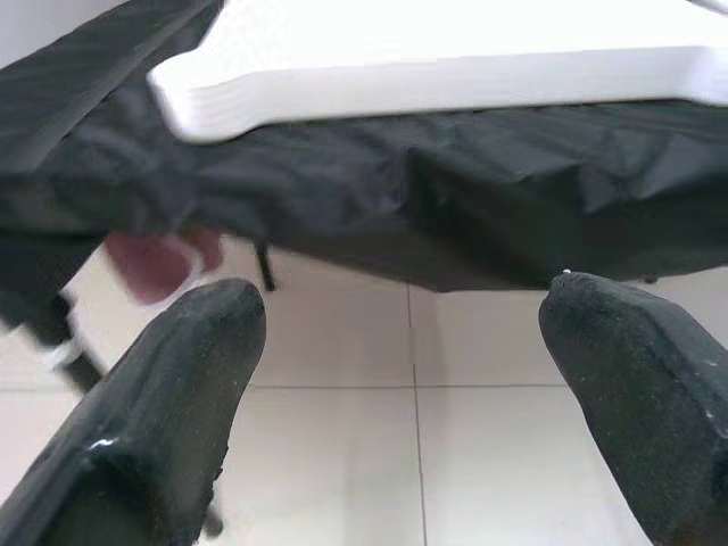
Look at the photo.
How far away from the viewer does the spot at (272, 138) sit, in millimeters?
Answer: about 286 millimeters
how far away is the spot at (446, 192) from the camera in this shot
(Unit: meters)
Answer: about 0.265 meters
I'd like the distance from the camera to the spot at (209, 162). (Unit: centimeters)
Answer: about 27.0 centimeters
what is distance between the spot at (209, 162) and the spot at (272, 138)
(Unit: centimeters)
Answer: about 4.2 centimeters
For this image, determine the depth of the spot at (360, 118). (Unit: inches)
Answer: about 11.7 inches
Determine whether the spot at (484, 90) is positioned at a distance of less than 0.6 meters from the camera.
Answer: yes
